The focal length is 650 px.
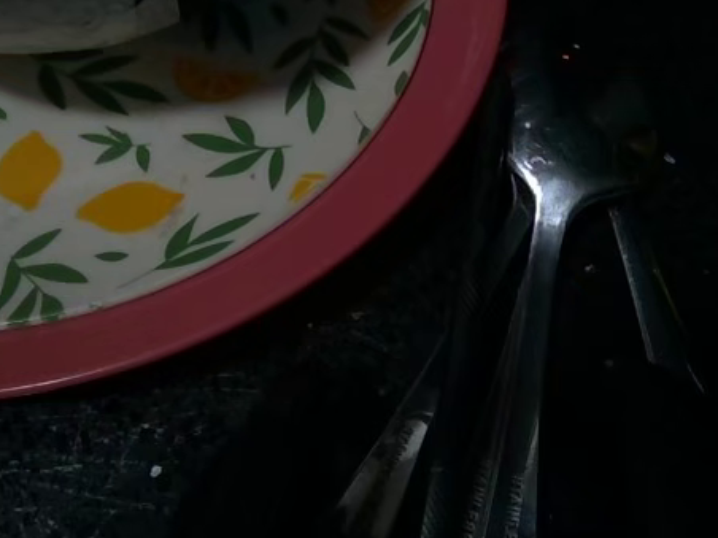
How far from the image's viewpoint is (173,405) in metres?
0.127

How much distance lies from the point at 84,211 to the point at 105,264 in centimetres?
1.5

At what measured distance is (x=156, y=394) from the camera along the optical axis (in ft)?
0.419

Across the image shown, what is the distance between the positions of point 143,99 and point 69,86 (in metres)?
0.016

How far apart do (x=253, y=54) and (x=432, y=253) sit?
0.063 meters

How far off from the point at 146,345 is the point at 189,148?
48 mm

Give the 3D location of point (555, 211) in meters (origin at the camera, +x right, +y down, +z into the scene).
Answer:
(0.040, -0.011, 0.128)

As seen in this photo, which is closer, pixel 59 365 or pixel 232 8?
pixel 59 365

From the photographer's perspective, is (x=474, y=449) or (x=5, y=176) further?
(x=5, y=176)

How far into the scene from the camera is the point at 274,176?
13.7 cm

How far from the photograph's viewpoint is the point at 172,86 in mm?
150

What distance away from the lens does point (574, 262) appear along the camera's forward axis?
0.128 m

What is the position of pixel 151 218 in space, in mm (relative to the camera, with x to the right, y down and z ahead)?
(-41, -10, 135)

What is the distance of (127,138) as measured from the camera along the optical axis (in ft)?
0.473

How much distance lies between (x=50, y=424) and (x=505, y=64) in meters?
0.120

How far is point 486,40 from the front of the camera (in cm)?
14.3

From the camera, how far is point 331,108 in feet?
0.474

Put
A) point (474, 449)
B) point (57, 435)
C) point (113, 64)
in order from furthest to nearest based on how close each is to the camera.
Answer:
point (113, 64) > point (57, 435) > point (474, 449)

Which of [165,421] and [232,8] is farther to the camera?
[232,8]

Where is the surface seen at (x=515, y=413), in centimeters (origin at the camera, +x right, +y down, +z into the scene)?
(2.6, 2.4, 10.5)

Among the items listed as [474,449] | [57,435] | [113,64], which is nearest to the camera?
[474,449]

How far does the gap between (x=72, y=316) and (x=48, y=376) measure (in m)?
0.013

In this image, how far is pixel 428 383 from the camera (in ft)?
0.368
